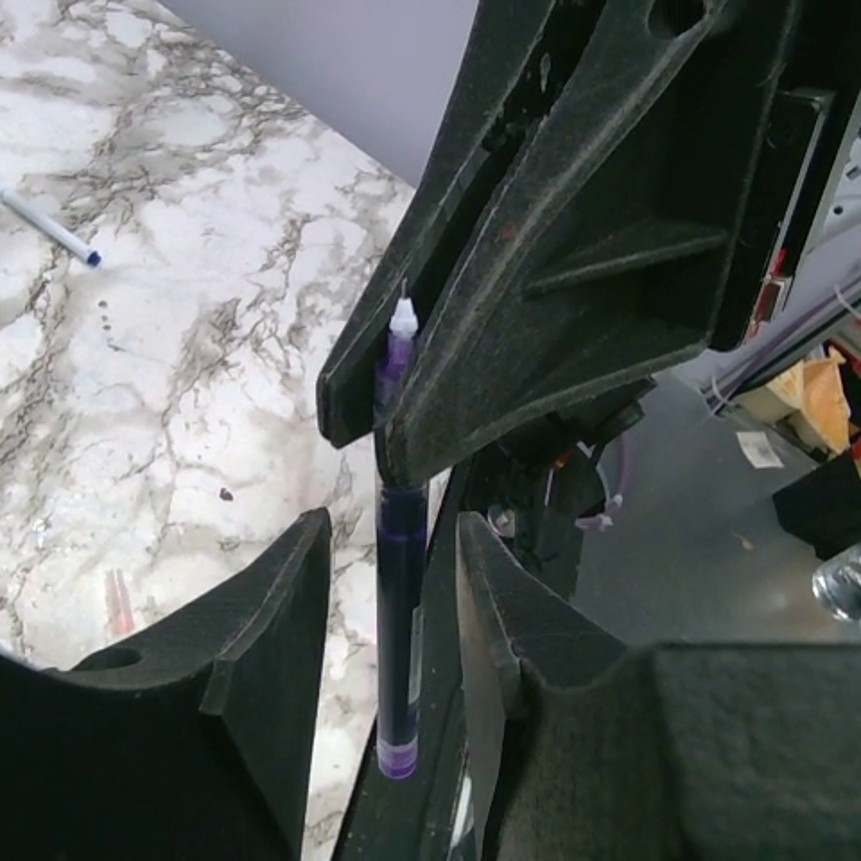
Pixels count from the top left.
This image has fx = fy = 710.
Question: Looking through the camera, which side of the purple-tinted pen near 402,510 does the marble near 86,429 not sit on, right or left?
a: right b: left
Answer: a

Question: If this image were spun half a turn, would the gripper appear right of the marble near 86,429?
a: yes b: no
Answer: b

